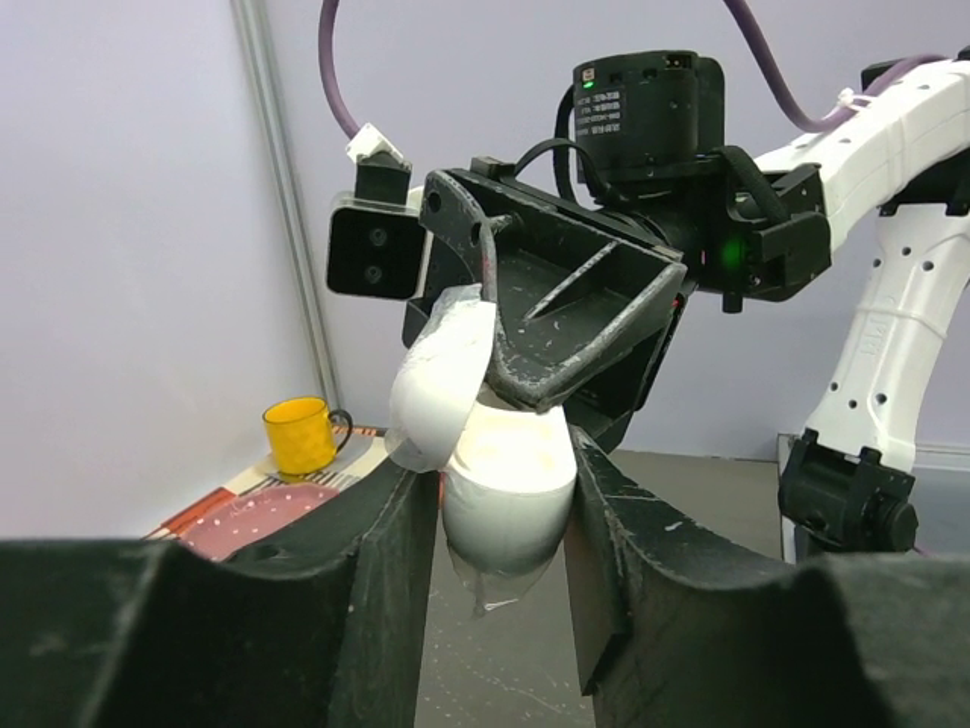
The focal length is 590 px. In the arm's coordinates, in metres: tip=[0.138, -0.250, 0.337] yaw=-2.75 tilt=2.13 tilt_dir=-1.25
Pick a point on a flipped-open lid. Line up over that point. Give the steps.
Flipped-open lid: at (440, 379)
Where the gripper would land: (496, 441)
Offset right in the picture ~ -0.005 m
Offset up in the picture ~ -0.036 m (as if seen from straight overhead; perspective puts the point's pixel above the landing spot)
Picture right, in the arm's axes = (cos(yaw), sin(yaw)) = (cos(-2.75), sin(-2.75)) = (-0.924, -0.382)
Picture up, in the arm's axes = (-sin(yaw), cos(yaw)) = (0.382, -0.924)
Move = offset right * picture right + offset up * picture up = -0.005 * (-0.924, -0.382) + (-0.036) * (0.382, -0.924) = (-0.009, 0.035) m
Target = tip + move = (0.138, -0.250) + (-0.009, 0.035) = (0.129, -0.215) m
Distance to move = sqrt((-0.009)**2 + 0.035**2) = 0.036 m
Lined up already (within 0.02 m)? 0.036 >= 0.02, so no
